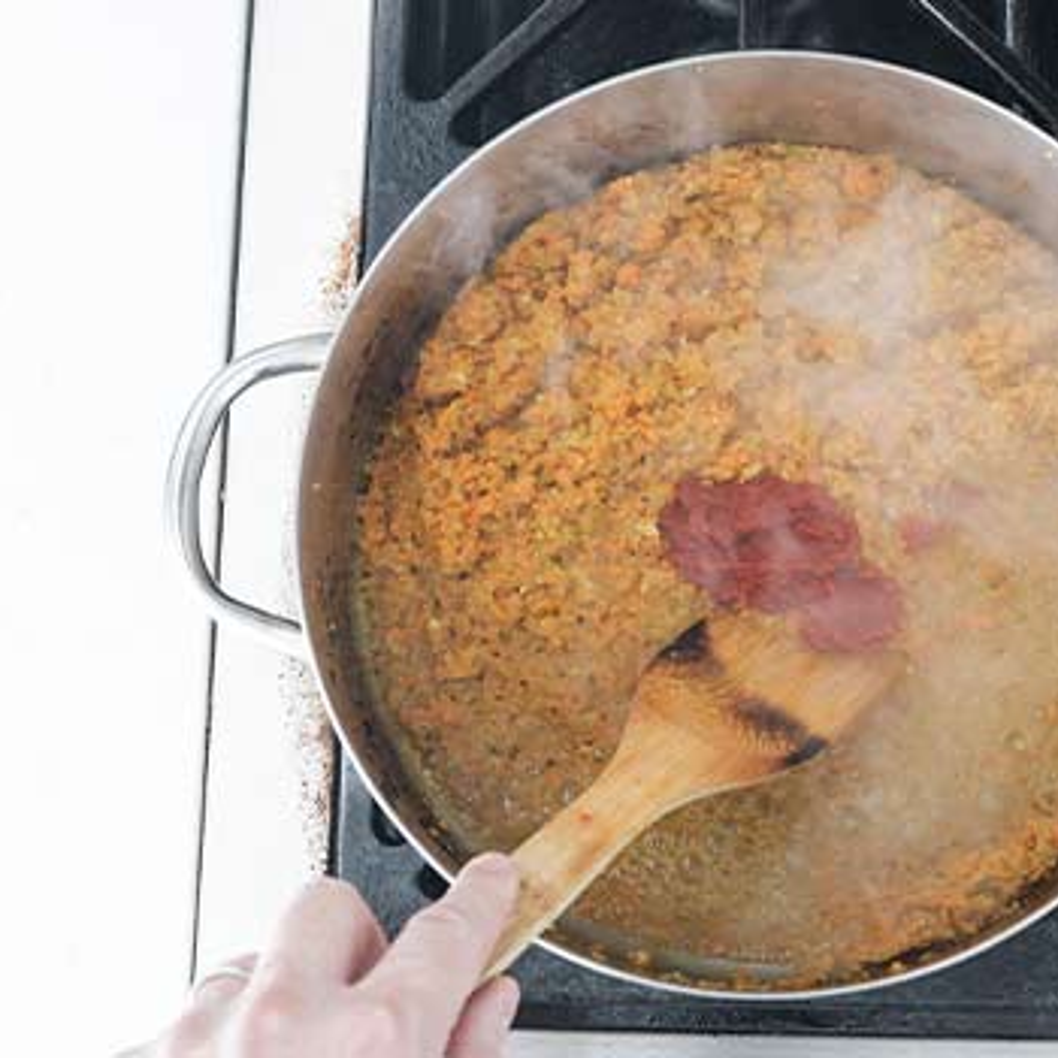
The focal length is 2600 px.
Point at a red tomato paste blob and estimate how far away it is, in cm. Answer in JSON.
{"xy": [781, 557], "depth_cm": 90.9}
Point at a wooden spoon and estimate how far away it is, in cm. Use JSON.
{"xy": [693, 748], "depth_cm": 86.4}
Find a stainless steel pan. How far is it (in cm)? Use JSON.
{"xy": [675, 134], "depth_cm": 93.8}
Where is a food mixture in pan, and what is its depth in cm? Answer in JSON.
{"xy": [832, 406], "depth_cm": 91.5}
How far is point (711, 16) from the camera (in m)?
1.00
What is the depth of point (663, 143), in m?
0.94
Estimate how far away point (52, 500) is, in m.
1.03
